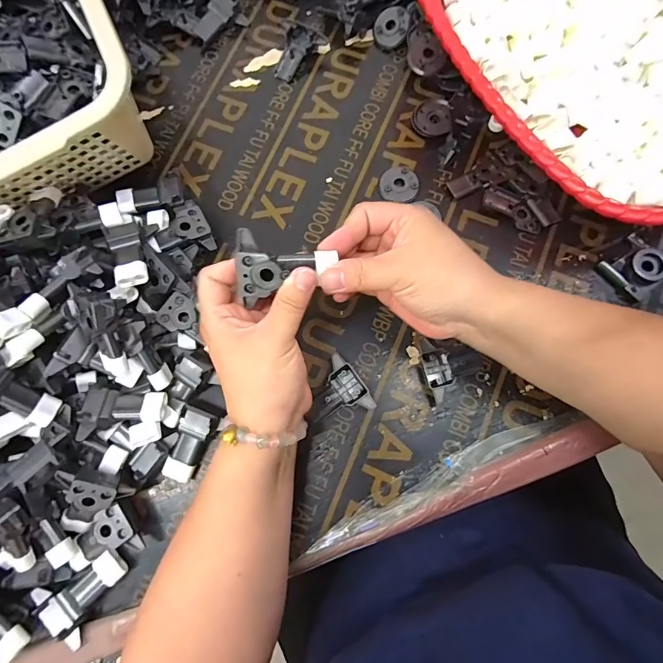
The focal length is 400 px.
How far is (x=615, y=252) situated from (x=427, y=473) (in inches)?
10.86

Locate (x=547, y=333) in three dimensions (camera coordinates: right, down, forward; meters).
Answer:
(0.146, 0.001, 0.266)

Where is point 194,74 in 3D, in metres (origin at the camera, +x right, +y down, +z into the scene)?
(-0.155, -0.292, 0.449)

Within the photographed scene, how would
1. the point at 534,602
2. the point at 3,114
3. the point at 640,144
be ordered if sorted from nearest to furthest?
the point at 534,602 → the point at 3,114 → the point at 640,144

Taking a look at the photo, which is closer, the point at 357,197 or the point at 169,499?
the point at 169,499

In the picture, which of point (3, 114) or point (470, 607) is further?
point (3, 114)

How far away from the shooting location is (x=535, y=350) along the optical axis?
0.277 metres

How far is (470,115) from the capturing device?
407 millimetres

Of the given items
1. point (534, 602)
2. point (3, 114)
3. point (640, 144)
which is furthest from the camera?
point (640, 144)

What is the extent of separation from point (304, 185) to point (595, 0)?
0.305m

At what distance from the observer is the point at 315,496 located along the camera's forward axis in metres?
0.351

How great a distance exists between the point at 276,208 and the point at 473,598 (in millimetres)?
366

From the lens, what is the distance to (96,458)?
1.101 feet

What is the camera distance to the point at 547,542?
35.0 centimetres

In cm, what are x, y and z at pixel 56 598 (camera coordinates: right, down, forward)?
(-22.2, 21.6, 32.0)

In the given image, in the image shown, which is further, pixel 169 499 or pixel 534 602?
pixel 169 499

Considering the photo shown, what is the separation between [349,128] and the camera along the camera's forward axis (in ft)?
1.391

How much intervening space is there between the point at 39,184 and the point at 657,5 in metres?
0.573

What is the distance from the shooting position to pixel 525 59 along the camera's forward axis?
36.6 centimetres

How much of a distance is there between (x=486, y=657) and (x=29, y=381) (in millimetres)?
380

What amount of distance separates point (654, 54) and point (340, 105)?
294 mm

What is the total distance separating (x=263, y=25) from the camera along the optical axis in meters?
0.457

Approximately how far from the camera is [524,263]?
1.257ft
